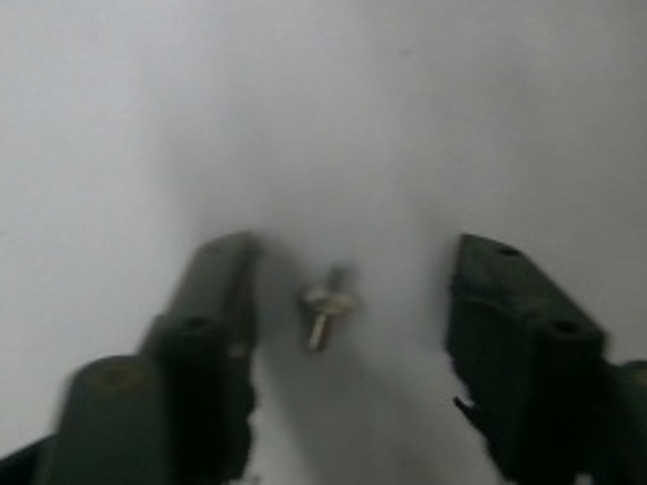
Question: Does this frame include the small metal screw? (Y/N)
Answer: Y

